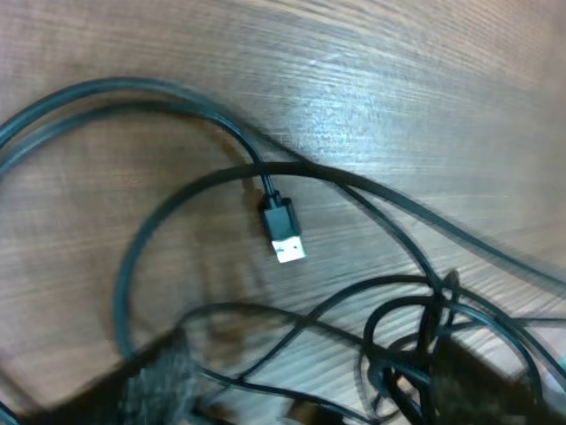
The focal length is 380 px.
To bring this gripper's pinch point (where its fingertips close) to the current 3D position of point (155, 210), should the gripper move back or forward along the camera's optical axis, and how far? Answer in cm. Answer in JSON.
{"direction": "forward", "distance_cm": 4.6}

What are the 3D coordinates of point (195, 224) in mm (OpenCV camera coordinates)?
(-33, 5, 151)

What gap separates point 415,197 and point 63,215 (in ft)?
0.607

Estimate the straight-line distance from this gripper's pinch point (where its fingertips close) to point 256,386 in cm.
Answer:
11.5

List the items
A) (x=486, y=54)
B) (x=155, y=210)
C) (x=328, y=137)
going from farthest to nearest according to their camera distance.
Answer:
(x=486, y=54)
(x=328, y=137)
(x=155, y=210)

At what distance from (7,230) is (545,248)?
0.474 meters

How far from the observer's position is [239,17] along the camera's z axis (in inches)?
5.49

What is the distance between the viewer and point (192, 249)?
0.153 m

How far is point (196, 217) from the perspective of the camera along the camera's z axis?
15.0cm

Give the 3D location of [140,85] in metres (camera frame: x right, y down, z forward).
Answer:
(-0.045, -0.041, 0.127)

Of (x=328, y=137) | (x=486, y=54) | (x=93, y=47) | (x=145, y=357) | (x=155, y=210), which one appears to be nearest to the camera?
(x=145, y=357)

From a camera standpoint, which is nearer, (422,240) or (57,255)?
(57,255)

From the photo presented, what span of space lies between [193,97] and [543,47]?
0.287m

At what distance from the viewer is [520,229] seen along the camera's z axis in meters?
0.348

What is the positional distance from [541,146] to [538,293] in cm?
20.4

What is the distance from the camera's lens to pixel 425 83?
0.208m

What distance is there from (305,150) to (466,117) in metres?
0.134

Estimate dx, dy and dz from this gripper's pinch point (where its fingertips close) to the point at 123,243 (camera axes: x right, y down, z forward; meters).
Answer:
(-0.063, -0.023, 0.043)

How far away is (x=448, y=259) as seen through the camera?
277mm

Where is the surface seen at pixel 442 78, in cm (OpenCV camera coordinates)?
(9.4, -7.8, 21.6)

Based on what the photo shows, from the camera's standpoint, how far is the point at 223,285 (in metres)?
0.166

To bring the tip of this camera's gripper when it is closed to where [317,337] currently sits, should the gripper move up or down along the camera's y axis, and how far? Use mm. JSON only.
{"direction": "down", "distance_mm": 35}

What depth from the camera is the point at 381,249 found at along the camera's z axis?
22.5 centimetres

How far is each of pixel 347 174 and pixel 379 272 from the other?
0.072 metres

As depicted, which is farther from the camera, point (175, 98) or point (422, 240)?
point (422, 240)

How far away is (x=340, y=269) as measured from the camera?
0.208m

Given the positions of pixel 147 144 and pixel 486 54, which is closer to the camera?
pixel 147 144
